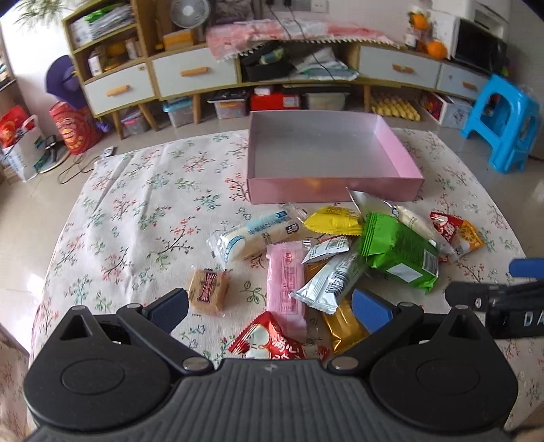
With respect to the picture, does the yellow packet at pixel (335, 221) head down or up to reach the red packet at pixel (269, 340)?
Down.
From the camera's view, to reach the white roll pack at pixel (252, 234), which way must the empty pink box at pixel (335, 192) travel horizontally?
Left.
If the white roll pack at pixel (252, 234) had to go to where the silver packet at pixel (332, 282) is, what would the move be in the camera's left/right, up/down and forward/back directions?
Right: 7.4 cm / down: 4.1 cm / back: 6.9 cm.
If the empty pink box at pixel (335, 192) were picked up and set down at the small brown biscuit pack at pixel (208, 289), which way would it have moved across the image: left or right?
Left.
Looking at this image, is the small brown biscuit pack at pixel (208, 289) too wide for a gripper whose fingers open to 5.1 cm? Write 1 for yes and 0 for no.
0
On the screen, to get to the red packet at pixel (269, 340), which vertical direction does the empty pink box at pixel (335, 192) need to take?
Down.
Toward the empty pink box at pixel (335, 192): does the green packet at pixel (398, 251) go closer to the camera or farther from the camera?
Farther.
